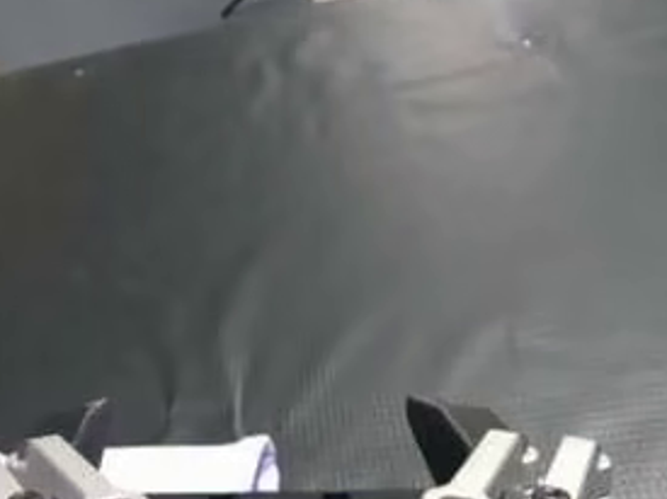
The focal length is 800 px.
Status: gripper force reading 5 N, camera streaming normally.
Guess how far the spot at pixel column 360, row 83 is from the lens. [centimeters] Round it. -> 45
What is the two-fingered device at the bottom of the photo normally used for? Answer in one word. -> Gripping
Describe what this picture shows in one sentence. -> A gripper's fingers are at the bottom of the view, with a whitish, folded-looking item near the left one, over a dark, wrinkled, shiny surface.
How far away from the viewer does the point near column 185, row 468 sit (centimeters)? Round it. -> 28
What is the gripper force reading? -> 5 N
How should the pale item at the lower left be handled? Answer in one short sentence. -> Pinch it gently by an edge and lift it slowly, since it looks soft and folded.
